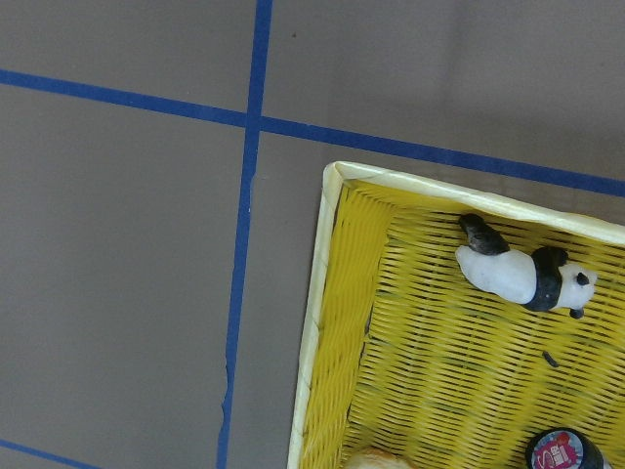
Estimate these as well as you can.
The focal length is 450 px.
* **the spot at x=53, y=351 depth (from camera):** 41.7 cm
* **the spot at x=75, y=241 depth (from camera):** 36.5 cm
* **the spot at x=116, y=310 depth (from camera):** 38.5 cm
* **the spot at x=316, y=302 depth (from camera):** 27.0 cm
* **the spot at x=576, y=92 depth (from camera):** 26.0 cm
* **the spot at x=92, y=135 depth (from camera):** 32.7 cm
